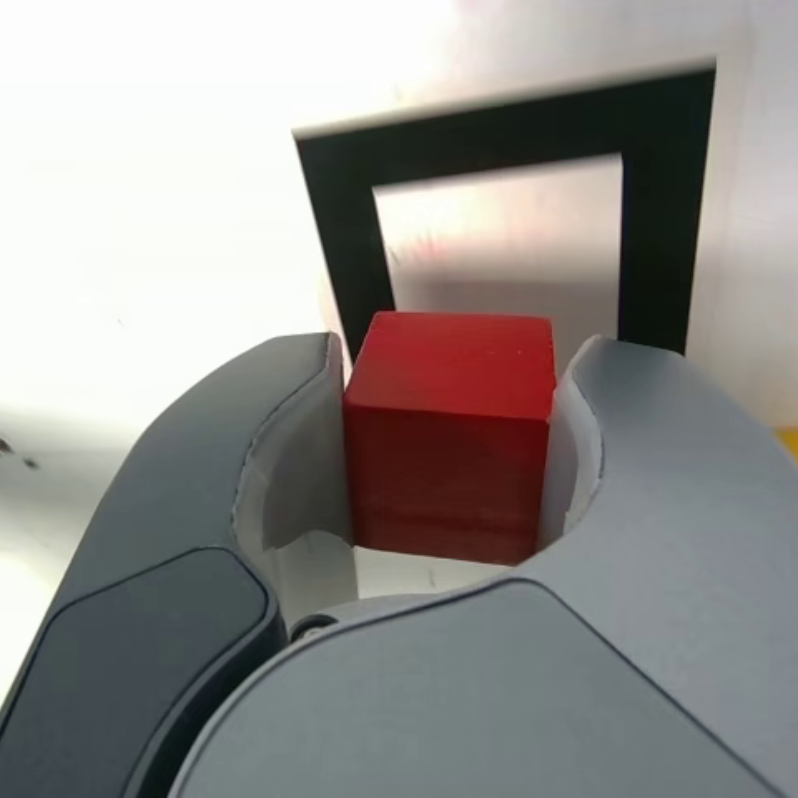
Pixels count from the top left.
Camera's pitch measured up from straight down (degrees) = 39 degrees
